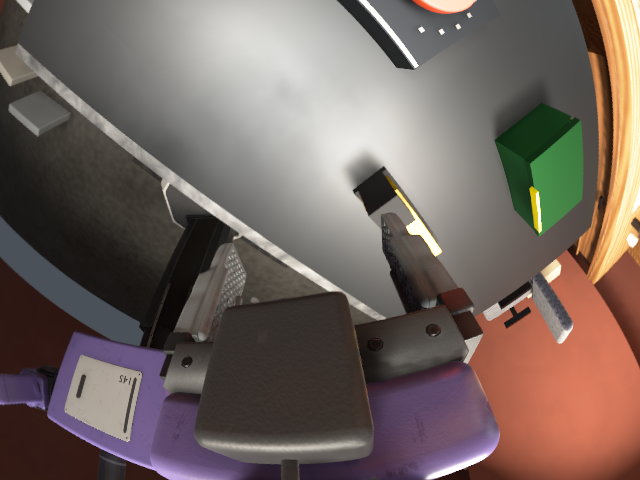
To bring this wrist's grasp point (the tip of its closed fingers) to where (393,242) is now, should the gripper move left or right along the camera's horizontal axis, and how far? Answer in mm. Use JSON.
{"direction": "right", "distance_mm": 45}

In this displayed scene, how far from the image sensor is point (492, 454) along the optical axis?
1067mm

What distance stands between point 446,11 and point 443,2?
0.037 feet

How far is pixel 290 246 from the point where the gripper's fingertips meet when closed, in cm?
34.4

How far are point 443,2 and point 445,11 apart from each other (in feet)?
0.04

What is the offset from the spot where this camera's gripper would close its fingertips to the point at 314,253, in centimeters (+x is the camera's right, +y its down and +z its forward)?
(-0.4, 2.4, 35.7)

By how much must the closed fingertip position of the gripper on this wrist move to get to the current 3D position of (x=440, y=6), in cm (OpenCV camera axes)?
(13.2, -24.5, -0.9)

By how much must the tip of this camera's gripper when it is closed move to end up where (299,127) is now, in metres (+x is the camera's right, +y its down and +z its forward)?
(-0.024, -0.174, 0.186)

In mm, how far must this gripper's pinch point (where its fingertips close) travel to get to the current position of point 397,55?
277

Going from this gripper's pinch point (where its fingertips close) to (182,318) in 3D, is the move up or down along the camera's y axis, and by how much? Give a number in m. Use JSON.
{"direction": "down", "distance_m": 0.032}

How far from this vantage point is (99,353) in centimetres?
33.8

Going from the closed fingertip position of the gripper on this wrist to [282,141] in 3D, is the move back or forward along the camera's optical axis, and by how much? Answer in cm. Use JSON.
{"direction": "forward", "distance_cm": 19.8}

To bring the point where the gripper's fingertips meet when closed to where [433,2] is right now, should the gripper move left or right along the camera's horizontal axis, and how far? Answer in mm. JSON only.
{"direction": "right", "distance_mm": 123}

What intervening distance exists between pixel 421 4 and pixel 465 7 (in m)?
0.05

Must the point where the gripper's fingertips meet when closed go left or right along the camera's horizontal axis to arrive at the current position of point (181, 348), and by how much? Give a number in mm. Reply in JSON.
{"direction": "left", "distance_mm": 42}

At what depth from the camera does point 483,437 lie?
0.110ft

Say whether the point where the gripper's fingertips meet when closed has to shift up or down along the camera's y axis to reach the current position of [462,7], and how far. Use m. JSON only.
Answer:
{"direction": "up", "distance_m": 0.253}

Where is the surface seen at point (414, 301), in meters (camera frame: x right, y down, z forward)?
(0.043, 0.028, 0.105)

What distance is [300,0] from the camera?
0.22 meters

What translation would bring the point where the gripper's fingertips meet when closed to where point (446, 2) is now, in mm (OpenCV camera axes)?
(139, -252, -13)
